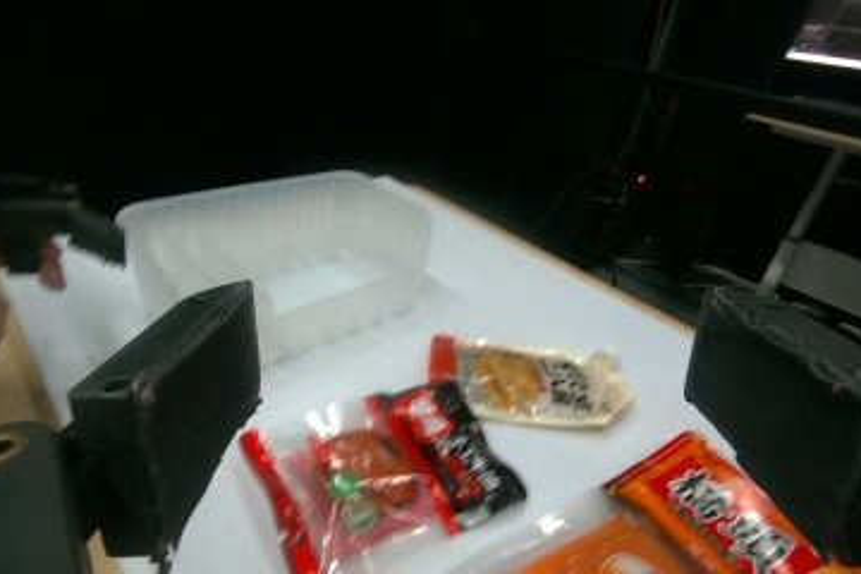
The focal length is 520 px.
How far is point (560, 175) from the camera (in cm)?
165.0
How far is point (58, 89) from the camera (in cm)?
93.2
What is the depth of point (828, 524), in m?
0.065
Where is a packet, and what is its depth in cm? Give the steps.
Location: (548, 388)
Edge pixels: (431, 374), (633, 393)
Size in the image = √((633 - 431)² + (393 - 374)²) = 203 px
Physical size ≈ 16.1 cm
Depth = focal length · physical size / size in the image = 520 · 16.1 / 203 = 41.2 cm
